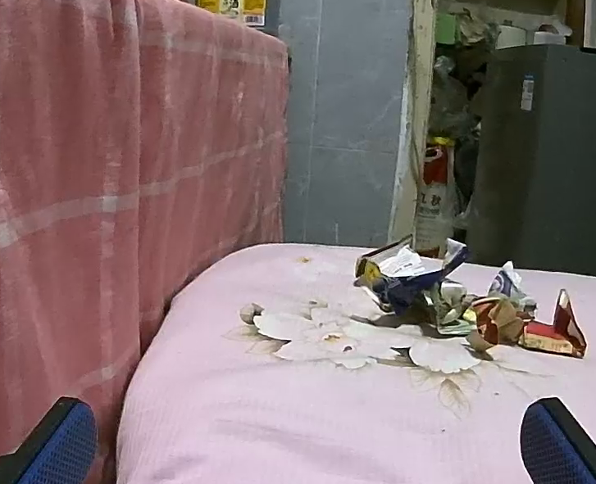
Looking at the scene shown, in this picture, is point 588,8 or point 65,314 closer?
point 65,314

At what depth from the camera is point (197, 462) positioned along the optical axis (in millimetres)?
238

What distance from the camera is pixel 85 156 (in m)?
0.246

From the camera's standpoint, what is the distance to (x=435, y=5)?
0.836 metres

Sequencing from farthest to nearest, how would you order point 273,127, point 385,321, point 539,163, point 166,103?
point 539,163, point 273,127, point 385,321, point 166,103

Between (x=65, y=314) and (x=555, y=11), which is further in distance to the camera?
(x=555, y=11)

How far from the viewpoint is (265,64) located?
2.021 feet

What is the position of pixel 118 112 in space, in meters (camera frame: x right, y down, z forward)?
(-0.101, -0.073, 0.264)

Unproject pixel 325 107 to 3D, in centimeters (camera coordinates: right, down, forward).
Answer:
(4.9, -23.9, 87.2)

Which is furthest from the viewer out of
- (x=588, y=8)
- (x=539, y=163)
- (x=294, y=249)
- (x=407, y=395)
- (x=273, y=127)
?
(x=588, y=8)

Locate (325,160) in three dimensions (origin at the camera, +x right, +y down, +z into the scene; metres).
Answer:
(0.049, -0.147, 0.902)

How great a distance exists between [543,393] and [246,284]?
0.264m

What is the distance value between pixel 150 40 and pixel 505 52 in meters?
1.391

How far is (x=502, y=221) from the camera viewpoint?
140.5 cm

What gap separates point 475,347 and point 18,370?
29.2cm

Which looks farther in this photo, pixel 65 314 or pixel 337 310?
pixel 337 310

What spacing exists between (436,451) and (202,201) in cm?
32.2

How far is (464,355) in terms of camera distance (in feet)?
1.087

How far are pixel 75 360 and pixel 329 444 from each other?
0.486 ft

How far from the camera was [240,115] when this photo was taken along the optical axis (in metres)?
0.541

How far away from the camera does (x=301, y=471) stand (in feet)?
0.768

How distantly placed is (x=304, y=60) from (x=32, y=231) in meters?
0.727

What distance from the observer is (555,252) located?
1251 mm
